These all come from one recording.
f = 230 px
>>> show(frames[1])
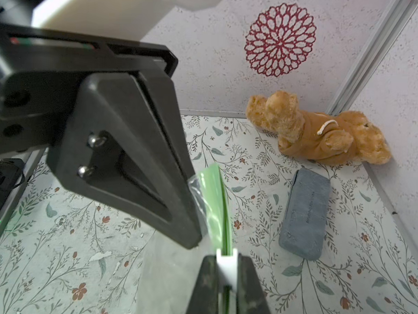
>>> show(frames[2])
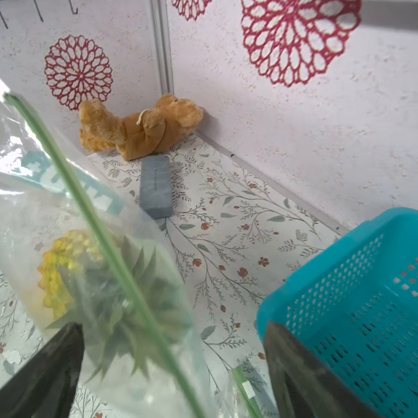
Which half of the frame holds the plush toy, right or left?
left
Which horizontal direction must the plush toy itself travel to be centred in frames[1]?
left
